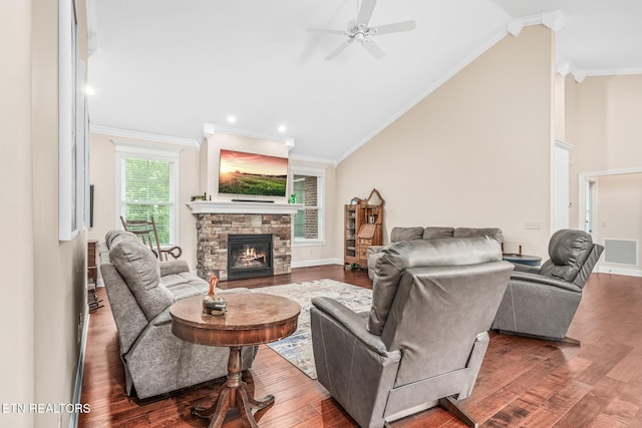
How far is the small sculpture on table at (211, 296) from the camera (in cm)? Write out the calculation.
Edges: (214, 275), (214, 315)
True size ≈ 22.2 cm
Size in pixels = 315 - 275 = 40 px
Focal length ≈ 320 px
Depth = focal length * true size / size in pixels = 320 * 22.2 / 40 = 177.6 cm
